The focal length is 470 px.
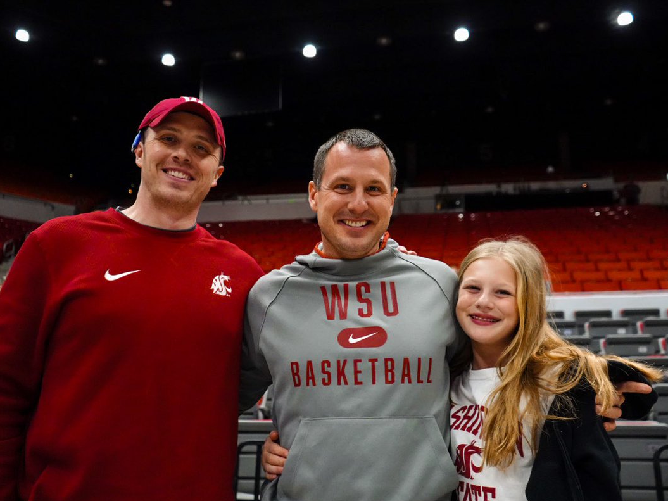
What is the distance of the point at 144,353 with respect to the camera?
119cm

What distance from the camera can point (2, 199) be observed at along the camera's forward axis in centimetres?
1279

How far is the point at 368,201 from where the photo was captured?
131 cm

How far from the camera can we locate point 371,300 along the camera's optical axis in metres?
1.29

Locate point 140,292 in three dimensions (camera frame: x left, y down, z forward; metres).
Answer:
(0.50, 0.11, 1.24)

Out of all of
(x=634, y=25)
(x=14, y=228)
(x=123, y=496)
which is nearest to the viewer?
(x=123, y=496)

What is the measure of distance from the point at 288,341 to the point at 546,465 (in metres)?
0.70

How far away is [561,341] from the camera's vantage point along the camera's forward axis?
1329 mm

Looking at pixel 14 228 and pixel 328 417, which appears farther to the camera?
pixel 14 228

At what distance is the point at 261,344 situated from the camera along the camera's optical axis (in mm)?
1283

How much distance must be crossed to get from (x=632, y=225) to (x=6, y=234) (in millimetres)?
14255

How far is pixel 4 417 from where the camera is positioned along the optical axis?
117cm

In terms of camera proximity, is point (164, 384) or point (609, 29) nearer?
point (164, 384)

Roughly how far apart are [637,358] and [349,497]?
2.65 m

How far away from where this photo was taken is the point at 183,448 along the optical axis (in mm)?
1180

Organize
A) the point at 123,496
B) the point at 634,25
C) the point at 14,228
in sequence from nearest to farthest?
the point at 123,496, the point at 634,25, the point at 14,228

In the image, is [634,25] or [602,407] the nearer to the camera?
[602,407]

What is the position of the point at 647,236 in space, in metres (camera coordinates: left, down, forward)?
(-6.37, -0.28, 9.37)

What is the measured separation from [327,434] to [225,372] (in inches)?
13.0

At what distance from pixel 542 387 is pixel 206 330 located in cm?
90

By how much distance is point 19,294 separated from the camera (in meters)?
1.21

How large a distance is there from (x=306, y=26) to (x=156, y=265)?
28.1 ft

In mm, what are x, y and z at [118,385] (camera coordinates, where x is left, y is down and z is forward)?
(526, 331, 1165)
